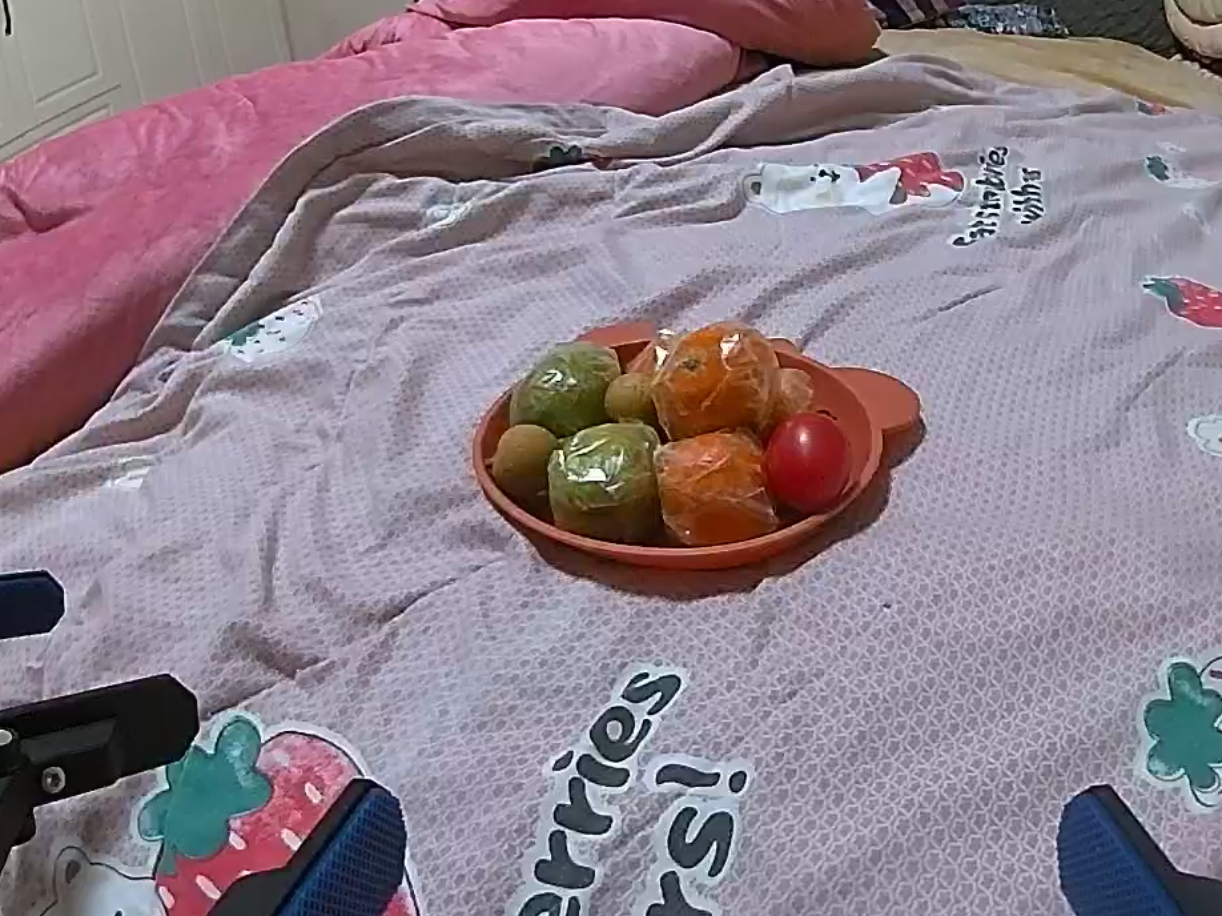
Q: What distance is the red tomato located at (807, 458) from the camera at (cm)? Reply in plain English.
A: The red tomato located at (807, 458) lies at roughly 25.6 centimeters from the camera.
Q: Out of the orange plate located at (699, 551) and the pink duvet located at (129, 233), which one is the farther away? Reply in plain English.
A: When the orange plate located at (699, 551) and the pink duvet located at (129, 233) are compared by camera distance, the farther is the pink duvet.
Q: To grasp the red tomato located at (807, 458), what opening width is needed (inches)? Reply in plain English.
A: The red tomato located at (807, 458) measures 1.1 inches across.
